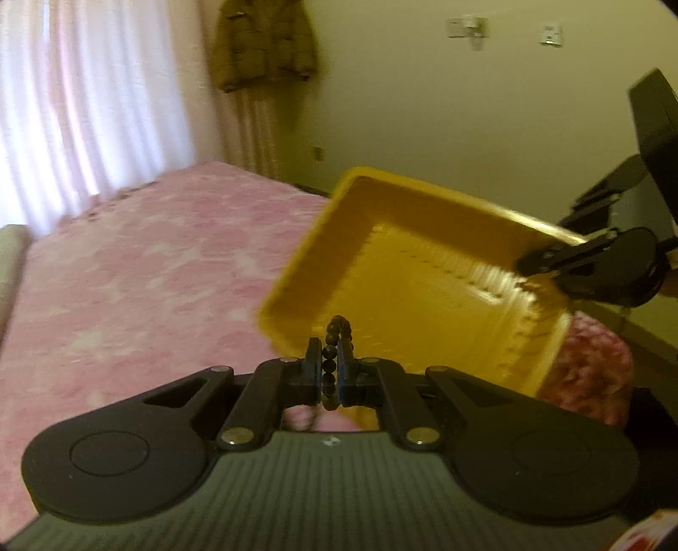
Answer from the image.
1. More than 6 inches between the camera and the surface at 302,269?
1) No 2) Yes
2
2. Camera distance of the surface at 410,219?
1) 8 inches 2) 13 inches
2
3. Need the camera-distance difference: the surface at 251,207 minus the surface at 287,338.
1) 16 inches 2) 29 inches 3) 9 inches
1
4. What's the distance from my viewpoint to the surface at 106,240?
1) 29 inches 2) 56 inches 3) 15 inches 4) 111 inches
1
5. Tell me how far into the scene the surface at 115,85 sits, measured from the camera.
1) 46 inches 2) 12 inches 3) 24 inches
1
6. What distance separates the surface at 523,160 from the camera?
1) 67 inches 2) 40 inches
2
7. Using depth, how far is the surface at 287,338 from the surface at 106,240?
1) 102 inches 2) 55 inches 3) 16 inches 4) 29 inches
4
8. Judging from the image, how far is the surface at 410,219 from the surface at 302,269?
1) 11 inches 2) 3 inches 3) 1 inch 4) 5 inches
4
